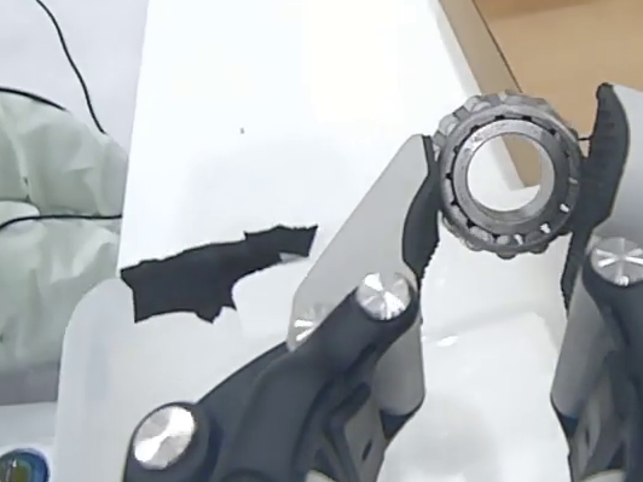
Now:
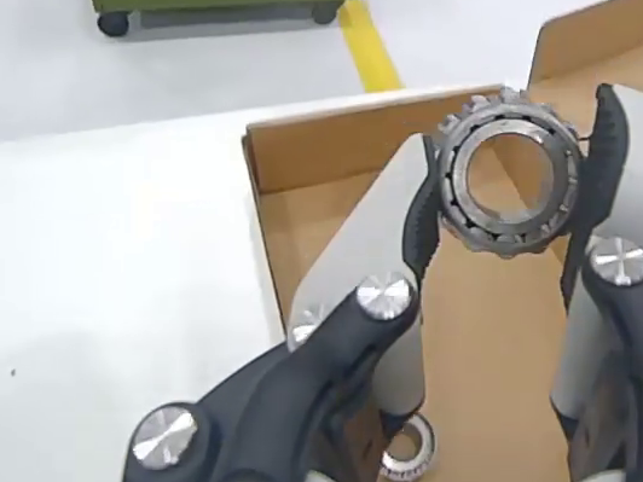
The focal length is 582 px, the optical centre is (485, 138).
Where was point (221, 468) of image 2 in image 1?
on the gripper
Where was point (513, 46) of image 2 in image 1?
out of view
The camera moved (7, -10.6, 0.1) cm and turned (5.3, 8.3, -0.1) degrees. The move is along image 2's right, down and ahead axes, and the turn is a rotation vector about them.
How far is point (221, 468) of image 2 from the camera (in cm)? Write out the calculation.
Same point in image 1: it moves with the camera, so can't triangulate
Estimated depth ~ 6.5 cm
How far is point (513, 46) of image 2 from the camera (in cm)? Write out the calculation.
Same point in image 1: out of view, so can't triangulate
Estimated depth ~ 165.1 cm
